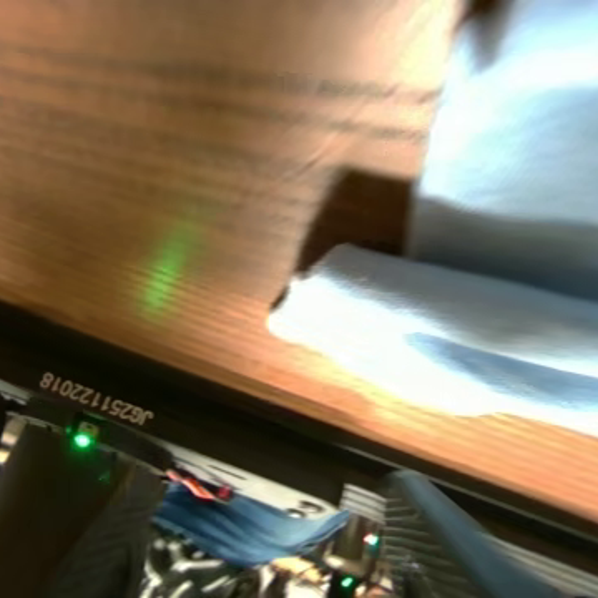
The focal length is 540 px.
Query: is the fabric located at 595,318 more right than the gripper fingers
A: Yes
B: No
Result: A: Yes
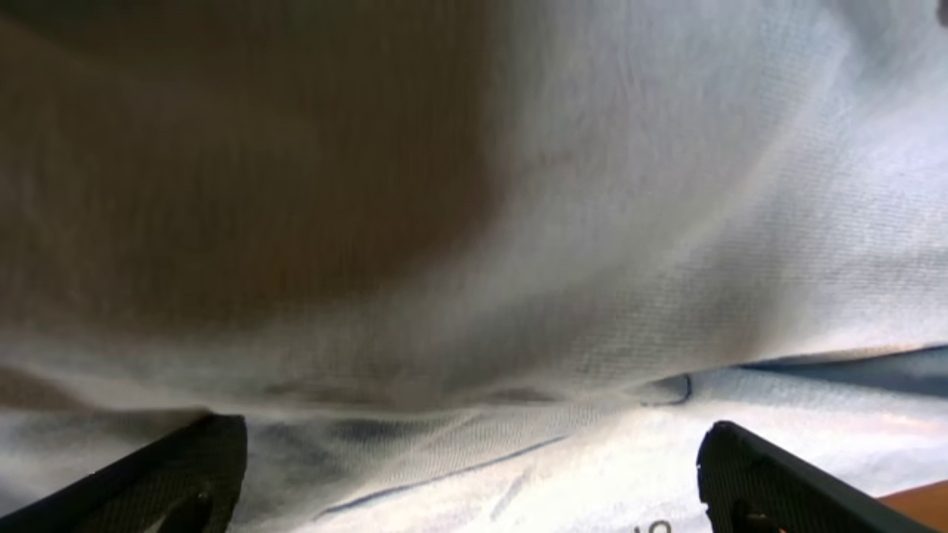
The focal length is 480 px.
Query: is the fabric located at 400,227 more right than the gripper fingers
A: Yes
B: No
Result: B: No
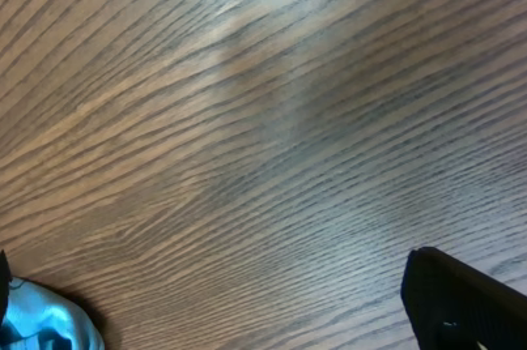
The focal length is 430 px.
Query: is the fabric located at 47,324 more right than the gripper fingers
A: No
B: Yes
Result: A: No
